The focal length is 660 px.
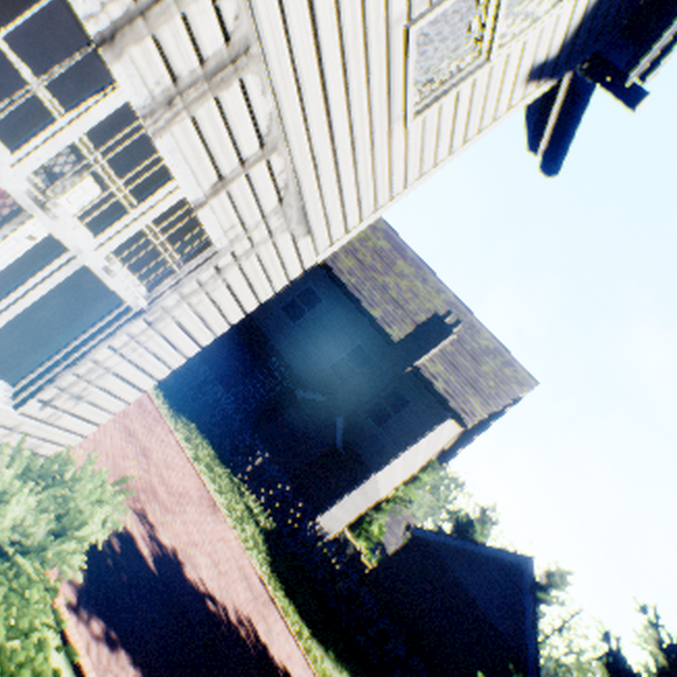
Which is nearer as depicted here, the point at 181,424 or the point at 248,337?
the point at 181,424

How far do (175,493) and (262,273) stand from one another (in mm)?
8530

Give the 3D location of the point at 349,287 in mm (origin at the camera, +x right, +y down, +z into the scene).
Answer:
(278, -1865, 25015)

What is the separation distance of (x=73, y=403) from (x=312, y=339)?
1956 cm

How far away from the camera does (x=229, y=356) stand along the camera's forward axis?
2475 centimetres

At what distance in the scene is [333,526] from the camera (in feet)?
94.4

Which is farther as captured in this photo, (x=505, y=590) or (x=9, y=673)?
(x=505, y=590)

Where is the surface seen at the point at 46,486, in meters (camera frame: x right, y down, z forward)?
(-2.31, 1.17, 4.96)

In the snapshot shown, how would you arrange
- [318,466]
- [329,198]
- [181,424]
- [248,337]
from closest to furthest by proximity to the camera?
[329,198]
[181,424]
[318,466]
[248,337]

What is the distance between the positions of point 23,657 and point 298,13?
3.97 m

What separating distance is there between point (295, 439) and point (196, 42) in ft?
67.0

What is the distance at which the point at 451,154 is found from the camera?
6.22 m

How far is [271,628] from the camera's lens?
13.5 meters

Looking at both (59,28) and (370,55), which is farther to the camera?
(59,28)

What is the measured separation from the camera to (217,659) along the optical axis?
9323 millimetres

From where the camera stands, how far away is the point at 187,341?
18.5 ft

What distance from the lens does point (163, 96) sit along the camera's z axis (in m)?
3.31

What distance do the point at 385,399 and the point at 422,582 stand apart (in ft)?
20.5

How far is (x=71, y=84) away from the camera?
8.19m

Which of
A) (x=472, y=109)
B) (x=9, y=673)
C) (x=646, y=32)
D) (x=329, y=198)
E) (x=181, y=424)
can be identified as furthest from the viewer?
(x=181, y=424)

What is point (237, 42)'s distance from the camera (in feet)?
11.1

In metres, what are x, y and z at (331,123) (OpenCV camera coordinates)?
(-0.08, -1.44, 4.54)

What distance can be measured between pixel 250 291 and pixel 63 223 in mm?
2334
